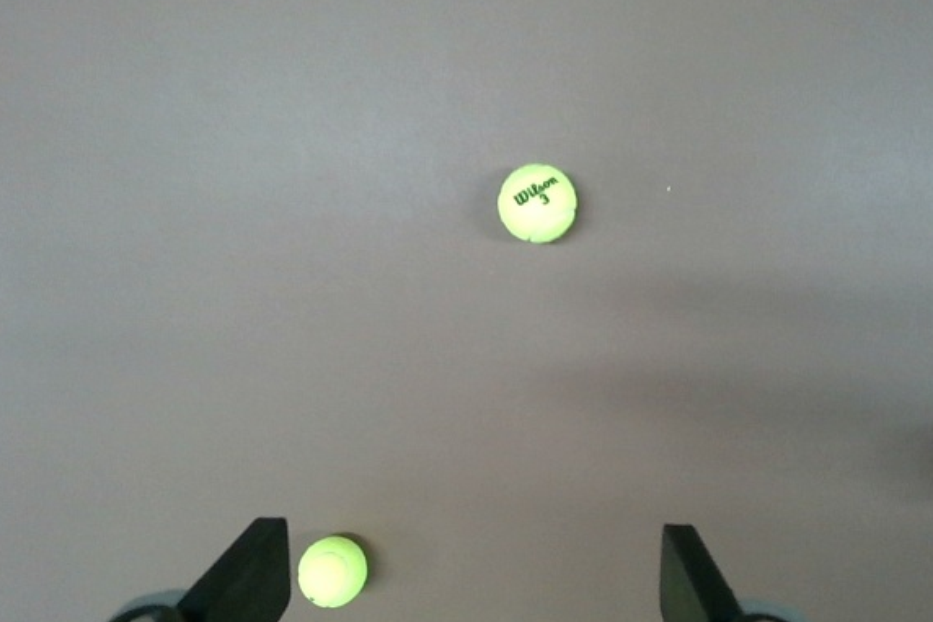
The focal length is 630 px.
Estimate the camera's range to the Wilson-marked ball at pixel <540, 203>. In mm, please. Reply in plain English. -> The z-distance from the camera to the Wilson-marked ball at pixel <540, 203> is 533 millimetres.
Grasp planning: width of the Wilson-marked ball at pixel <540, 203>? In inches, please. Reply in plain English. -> Edge to edge, the Wilson-marked ball at pixel <540, 203> spans 2.8 inches.
